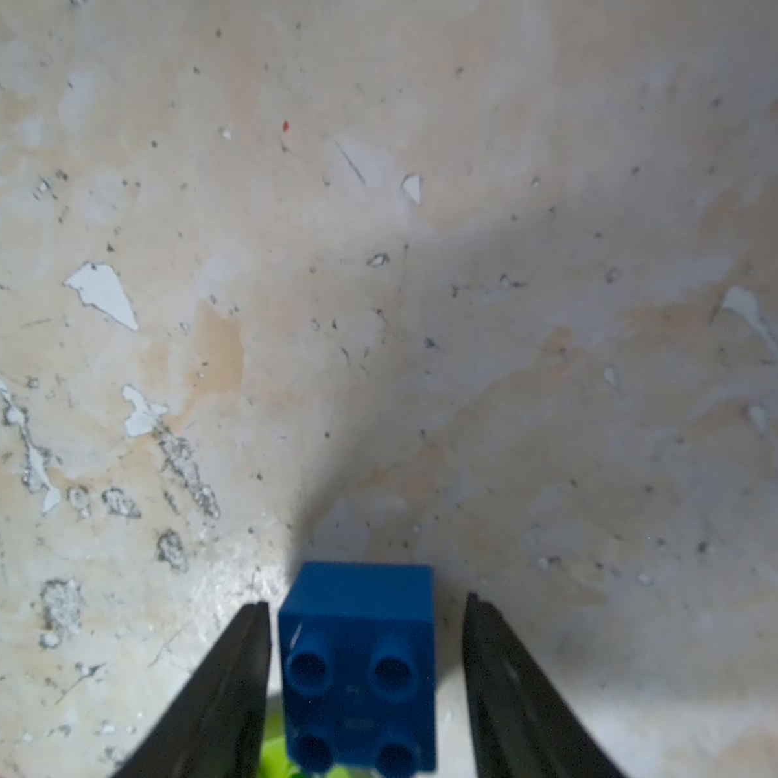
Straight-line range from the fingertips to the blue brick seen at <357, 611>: 14 millimeters.
